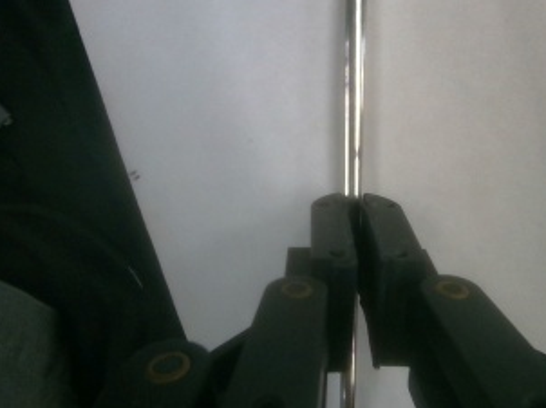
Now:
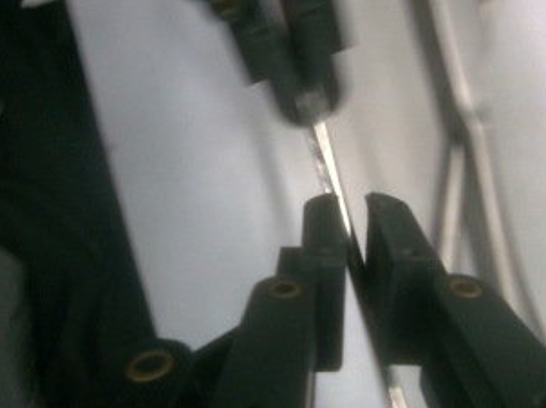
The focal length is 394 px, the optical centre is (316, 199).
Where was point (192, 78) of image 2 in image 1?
[238, 73]
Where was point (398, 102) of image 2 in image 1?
[534, 88]
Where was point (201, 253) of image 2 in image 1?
hidden
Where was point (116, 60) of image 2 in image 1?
[133, 54]
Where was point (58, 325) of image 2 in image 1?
[100, 371]
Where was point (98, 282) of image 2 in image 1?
[140, 319]
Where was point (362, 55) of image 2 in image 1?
[480, 20]
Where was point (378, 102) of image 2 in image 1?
[505, 89]
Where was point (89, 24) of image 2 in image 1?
[92, 5]
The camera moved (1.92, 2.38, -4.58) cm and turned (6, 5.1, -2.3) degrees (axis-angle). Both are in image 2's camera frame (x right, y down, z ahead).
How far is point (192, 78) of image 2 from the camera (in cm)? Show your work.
Same point in image 1: (238, 73)
Lens distortion: small
Corrected for the turn = (238, 73) rotated by (-6, -5.1, 2.3) degrees = (208, 111)
Shift in y = 111 − 78 = 33 px
Pixels from centre = 111 − 199 = -88 px
Depth = (focal length × move down − pixels from centre × move ahead) ÷ shift = (394 × 2.38 − (-88) × (-4.58)) ÷ 33 = (937.72 − 403.04) ÷ 33 = 534.68 ÷ 33 = 16.2 cm
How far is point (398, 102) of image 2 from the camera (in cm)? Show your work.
Same point in image 1: (534, 88)
Lens distortion: small
Corrected for the turn = (534, 88) rotated by (-6, -5.1, 2.3) degrees = (489, 143)
Shift in x = 489 − 398 = 91 px
Pixels from centre = 489 − 316 = 173 px
Depth = (focal length × move right − pixels from centre × move ahead) ÷ shift = (394 × 1.92 − 173 × (-4.58)) ÷ 91 = (756.48 − (-792.34)) ÷ 91 = 1548.82 ÷ 91 = 17.0 cm
